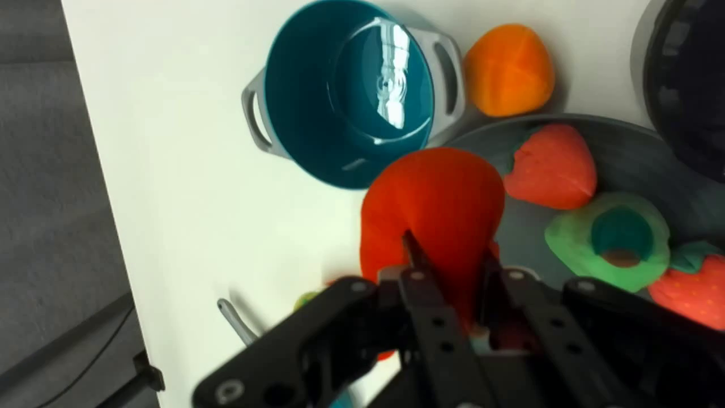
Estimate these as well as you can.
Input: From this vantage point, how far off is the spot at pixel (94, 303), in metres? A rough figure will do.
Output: About 1.09 m
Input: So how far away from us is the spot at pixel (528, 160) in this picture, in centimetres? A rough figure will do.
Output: About 25 cm
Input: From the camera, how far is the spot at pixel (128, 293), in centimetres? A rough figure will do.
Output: About 118 cm
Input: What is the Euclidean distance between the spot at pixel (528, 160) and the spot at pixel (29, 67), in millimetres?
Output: About 982 mm
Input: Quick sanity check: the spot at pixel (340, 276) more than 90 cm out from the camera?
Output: Nope
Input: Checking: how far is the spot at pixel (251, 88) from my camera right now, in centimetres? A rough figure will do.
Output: About 28 cm
